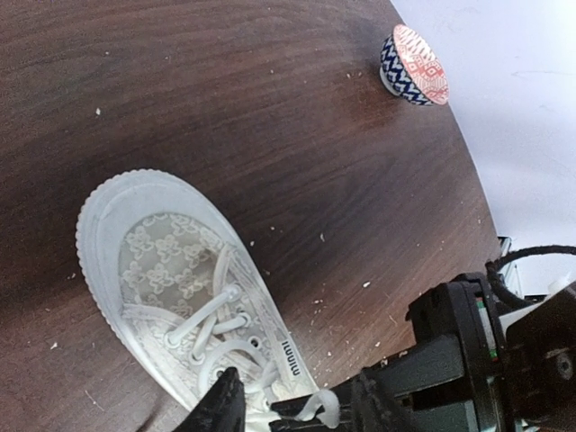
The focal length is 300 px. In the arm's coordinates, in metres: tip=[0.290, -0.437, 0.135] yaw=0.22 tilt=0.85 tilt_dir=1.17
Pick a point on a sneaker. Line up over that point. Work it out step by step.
Sneaker: at (178, 290)
Spot straight below the gripper: (226, 349)
Offset right in the image ≈ -0.023 m
Offset up in the image ≈ 0.031 m
Image right, in the arm's axes = (cos(yaw), sin(yaw)) = (cos(0.22), sin(0.22)) = (0.976, 0.218)
Image up, in the arm's axes = (-sin(yaw), cos(yaw)) = (-0.218, 0.976)
Move = offset right × image right + offset up × image up = -0.023 × (0.976, 0.218) + 0.031 × (-0.218, 0.976) = (-0.029, 0.025) m
Target = tip + move = (0.290, -0.437) + (-0.029, 0.025) = (0.261, -0.412) m
Length of the move = √((-0.029)² + 0.025²) = 0.038 m
Lined up before moving (within 0.02 m)? 0.038 ≥ 0.02, so no
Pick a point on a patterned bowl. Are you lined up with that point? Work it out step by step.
Patterned bowl: at (420, 74)
Spot straight below the gripper: (226, 349)
Offset right in the image ≈ 0.261 m
Offset up in the image ≈ 0.326 m
Image right, in the arm's axes = (cos(yaw), sin(yaw)) = (cos(0.22), sin(0.22)) = (0.976, 0.218)
Image up, in the arm's axes = (-sin(yaw), cos(yaw)) = (-0.218, 0.976)
Move = offset right × image right + offset up × image up = 0.261 × (0.976, 0.218) + 0.326 × (-0.218, 0.976) = (0.184, 0.375) m
Target = tip + move = (0.290, -0.437) + (0.184, 0.375) = (0.474, -0.062) m
Length of the move = √(0.184² + 0.375²) = 0.418 m
Lined up (within 0.02 m)? 0.418 ≥ 0.02, so no
